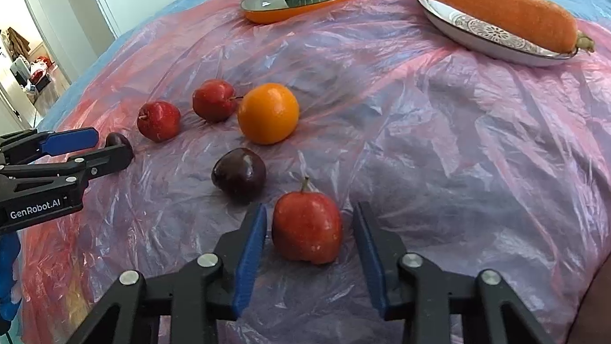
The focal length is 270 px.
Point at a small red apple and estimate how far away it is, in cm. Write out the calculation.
Pixel: (307, 227)
Edge pixels: (271, 219), (342, 221)
Span in the image = √((342 - 271)² + (221 - 219)²) = 71 px
Physical span ≈ 3.0 cm
Depth = focal length × physical span / span in the image = 270 × 3.0 / 71 = 11.4 cm
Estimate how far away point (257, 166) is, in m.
0.141
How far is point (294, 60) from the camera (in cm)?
20.8
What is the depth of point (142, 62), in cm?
28.7
